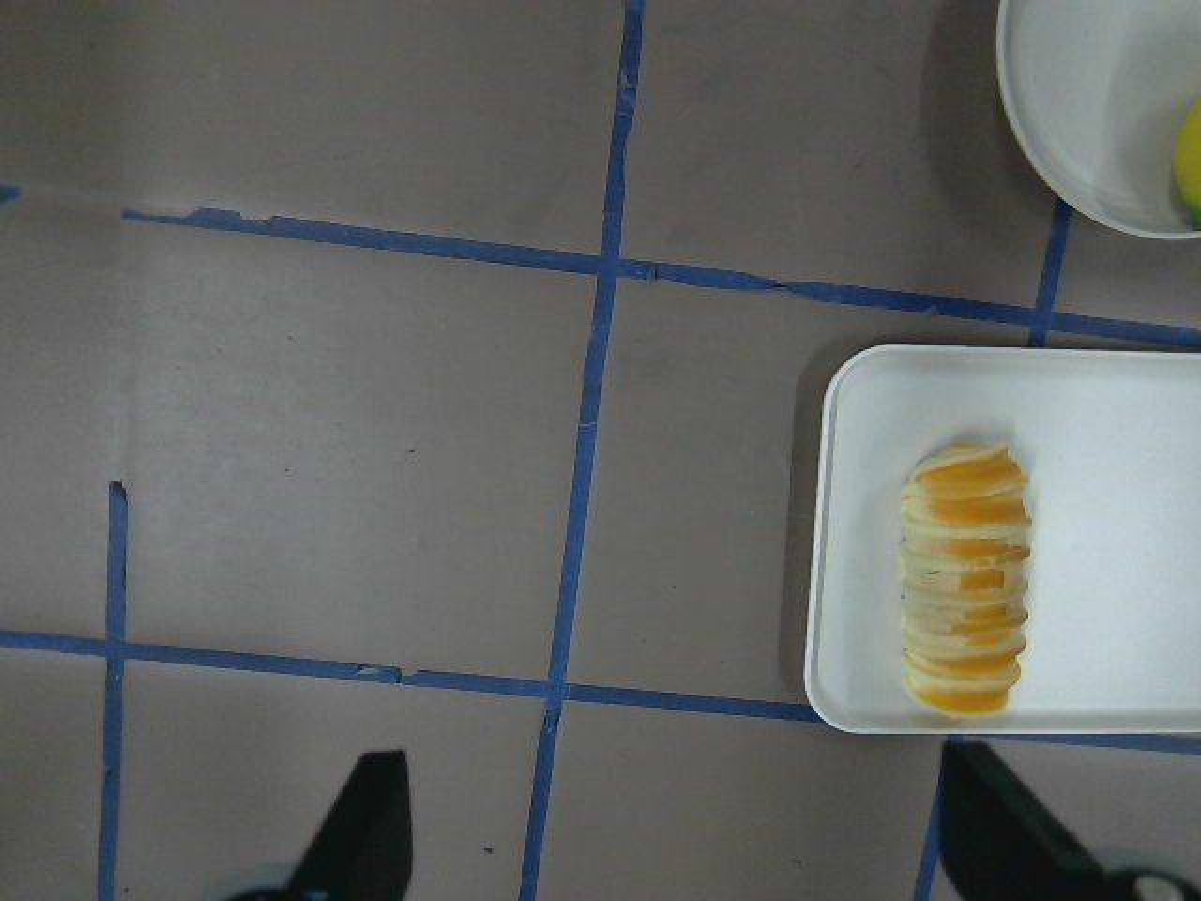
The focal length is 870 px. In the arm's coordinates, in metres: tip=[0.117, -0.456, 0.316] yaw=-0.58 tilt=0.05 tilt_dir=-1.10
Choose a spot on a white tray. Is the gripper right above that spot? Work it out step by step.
White tray: pixel (1102, 423)
Where the gripper would land: (604, 488)
Gap right in the image ~ 0.280 m
Gap up in the image ~ 0.031 m
Image right, in the arm's axes = (cos(yaw), sin(yaw)) = (cos(-0.58), sin(-0.58)) = (0.836, -0.548)
Image up, in the arm's axes = (-sin(yaw), cos(yaw)) = (0.548, 0.836)
Move = gap right * image right + gap up * image up = 0.280 * (0.836, -0.548) + 0.031 * (0.548, 0.836) = (0.251, -0.128) m
New position = tip + move = (0.117, -0.456) + (0.251, -0.128) = (0.368, -0.584) m
Distance to move = sqrt(0.251**2 + (-0.128)**2) = 0.282 m
Lined up (within 0.02 m)? 0.282 >= 0.02, so no
